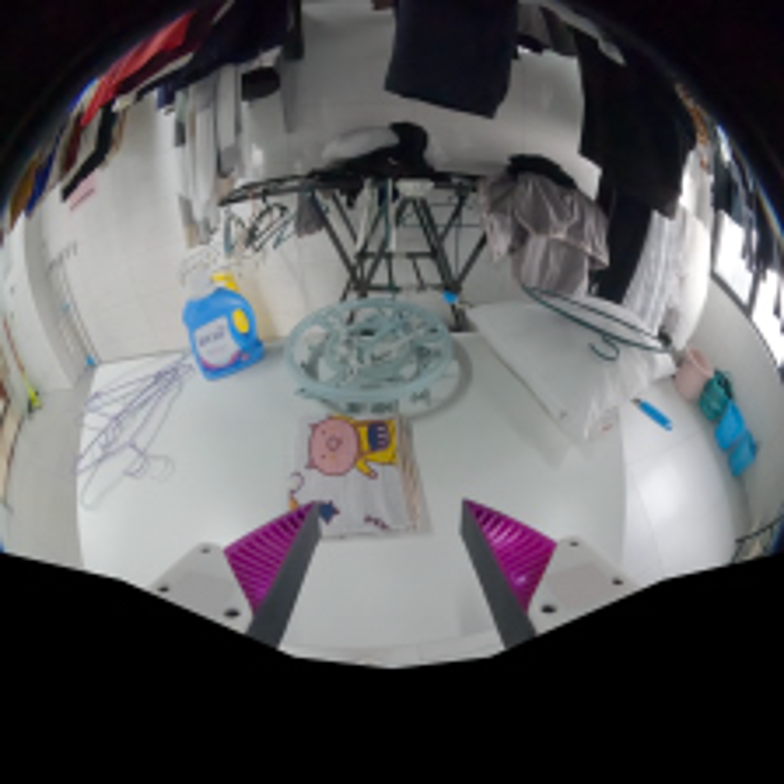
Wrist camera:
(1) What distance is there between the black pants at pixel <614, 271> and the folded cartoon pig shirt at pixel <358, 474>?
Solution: Around 138.5 cm, point to point.
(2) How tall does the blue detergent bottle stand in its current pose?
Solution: Its top is 20.9 cm up.
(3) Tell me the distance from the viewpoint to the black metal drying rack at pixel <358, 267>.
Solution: Estimated at 131.2 cm.
